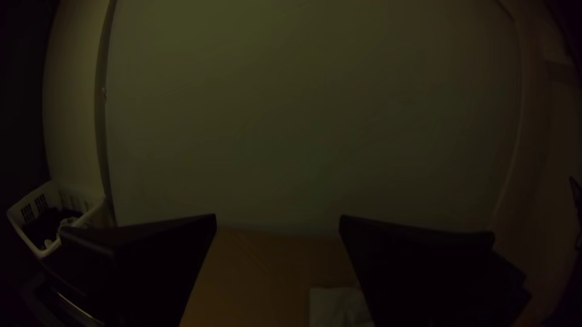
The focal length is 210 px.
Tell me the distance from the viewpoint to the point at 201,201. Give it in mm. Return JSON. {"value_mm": 605}
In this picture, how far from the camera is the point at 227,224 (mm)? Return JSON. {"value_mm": 630}
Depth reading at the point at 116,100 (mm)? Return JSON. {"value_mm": 488}
